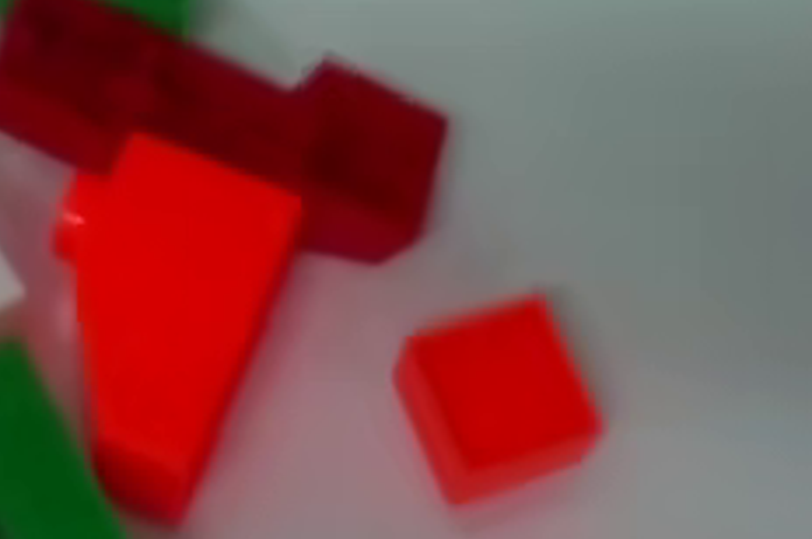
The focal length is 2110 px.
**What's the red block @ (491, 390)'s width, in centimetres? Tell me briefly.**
The true width of the red block @ (491, 390) is 1.7 centimetres.

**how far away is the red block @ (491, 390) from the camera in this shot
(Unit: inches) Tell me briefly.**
In camera coordinates, the red block @ (491, 390) has a depth of 8.4 inches.

